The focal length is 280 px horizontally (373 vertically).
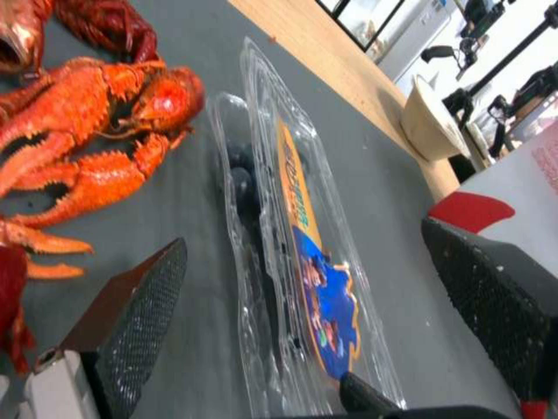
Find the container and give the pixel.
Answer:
(290,256)

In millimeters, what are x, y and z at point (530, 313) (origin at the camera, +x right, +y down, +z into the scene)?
(62, 18, 69)

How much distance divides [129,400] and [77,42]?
0.540 ft

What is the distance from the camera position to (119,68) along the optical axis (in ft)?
0.460

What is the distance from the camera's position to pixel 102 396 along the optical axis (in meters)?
0.070

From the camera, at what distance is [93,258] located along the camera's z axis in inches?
5.15

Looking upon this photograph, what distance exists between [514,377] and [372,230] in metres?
0.245

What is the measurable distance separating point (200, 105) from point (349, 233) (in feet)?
0.555

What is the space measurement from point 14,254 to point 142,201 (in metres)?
0.061

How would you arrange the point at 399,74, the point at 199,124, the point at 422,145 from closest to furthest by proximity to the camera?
the point at 199,124, the point at 422,145, the point at 399,74

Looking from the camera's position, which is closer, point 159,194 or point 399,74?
point 159,194

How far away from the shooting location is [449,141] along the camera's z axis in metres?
0.550

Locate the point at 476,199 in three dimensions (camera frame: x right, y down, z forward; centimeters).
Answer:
(28.4, -1.4, 40.4)

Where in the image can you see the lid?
[313, 244]

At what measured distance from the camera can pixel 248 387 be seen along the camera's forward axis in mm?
153

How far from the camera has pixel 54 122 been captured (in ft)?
0.373

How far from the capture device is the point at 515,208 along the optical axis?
0.367 m

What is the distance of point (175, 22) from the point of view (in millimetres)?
247

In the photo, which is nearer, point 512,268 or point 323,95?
point 512,268
